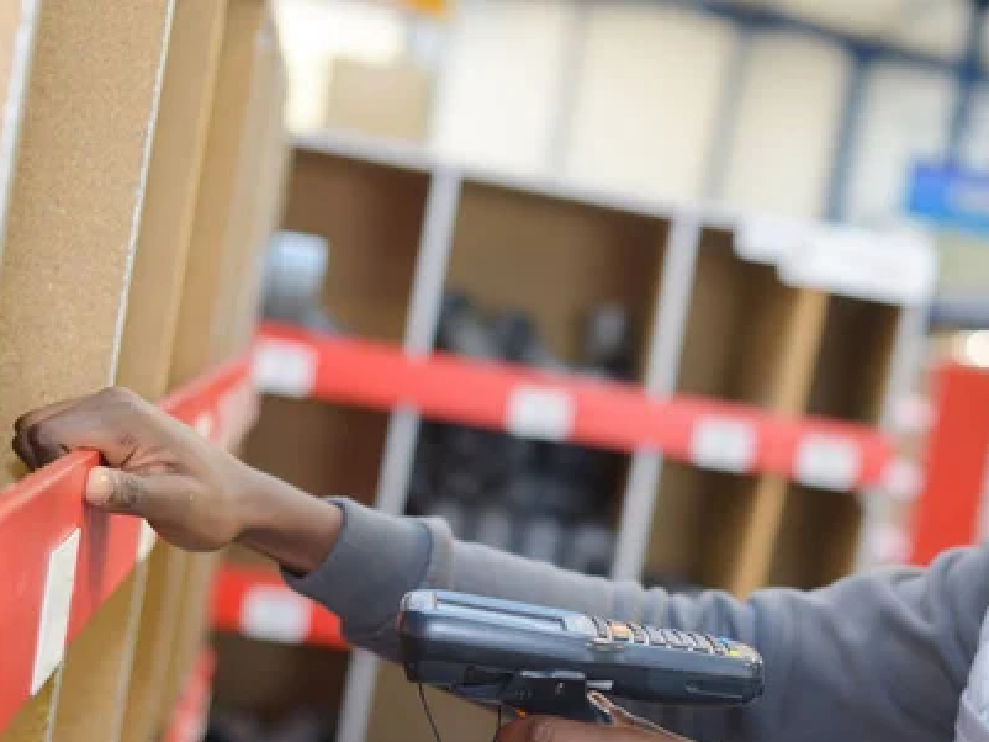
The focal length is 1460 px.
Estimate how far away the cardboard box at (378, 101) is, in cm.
351.2
